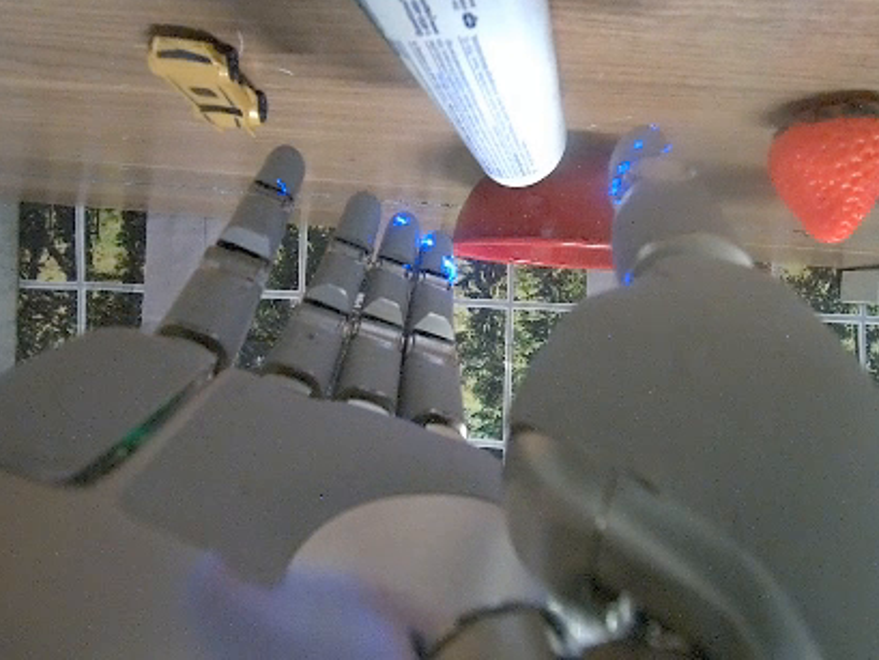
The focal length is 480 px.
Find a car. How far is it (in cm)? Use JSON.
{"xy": [192, 61], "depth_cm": 18.2}
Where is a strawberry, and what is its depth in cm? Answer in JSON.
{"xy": [830, 158], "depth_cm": 18.3}
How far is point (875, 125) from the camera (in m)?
0.18
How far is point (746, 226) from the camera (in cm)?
44.6
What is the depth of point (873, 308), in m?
0.71
